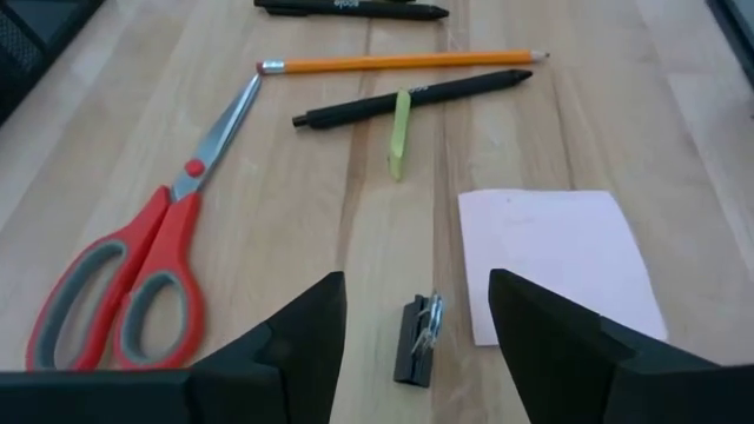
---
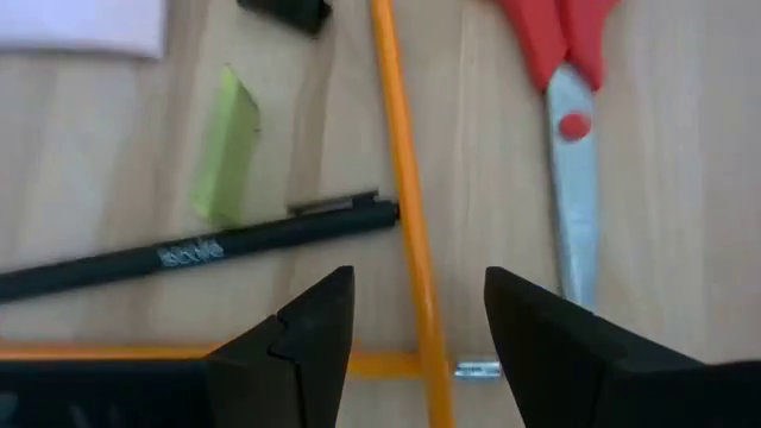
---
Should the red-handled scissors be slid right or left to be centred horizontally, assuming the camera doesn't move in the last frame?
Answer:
left
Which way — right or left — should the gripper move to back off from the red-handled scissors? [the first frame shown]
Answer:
right
